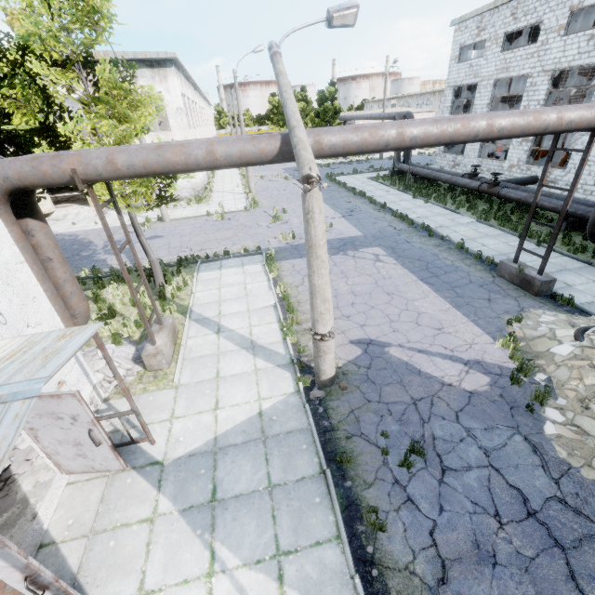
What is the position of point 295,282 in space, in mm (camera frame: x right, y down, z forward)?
(-93, -617, 11961)

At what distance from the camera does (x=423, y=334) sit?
8.66 metres

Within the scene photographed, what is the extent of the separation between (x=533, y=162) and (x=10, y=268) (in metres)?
30.4

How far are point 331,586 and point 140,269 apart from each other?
7747 mm

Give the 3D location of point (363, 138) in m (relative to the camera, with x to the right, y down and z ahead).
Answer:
(1.41, -3.40, 6.38)

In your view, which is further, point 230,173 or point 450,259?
point 230,173

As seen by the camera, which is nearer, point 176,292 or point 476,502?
point 476,502

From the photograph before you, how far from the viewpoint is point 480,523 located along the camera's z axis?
4.67 meters

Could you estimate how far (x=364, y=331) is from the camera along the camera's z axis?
29.4 ft

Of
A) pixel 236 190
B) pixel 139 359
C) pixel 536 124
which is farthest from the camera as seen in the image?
pixel 236 190

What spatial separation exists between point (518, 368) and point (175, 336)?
9.29 m

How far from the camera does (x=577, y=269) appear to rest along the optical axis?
442 inches

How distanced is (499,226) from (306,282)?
430 inches

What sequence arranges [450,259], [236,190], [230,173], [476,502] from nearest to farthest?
[476,502] < [450,259] < [236,190] < [230,173]

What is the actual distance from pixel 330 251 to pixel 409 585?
1198 cm

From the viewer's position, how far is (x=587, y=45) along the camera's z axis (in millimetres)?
15695

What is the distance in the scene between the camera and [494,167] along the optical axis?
22.5 m

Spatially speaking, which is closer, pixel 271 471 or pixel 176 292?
pixel 271 471

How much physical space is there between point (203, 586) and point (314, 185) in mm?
6531

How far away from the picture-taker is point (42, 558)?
470 cm

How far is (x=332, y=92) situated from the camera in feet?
127

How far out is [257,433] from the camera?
6301 millimetres

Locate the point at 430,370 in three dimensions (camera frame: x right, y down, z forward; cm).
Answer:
(334, 183, 745)
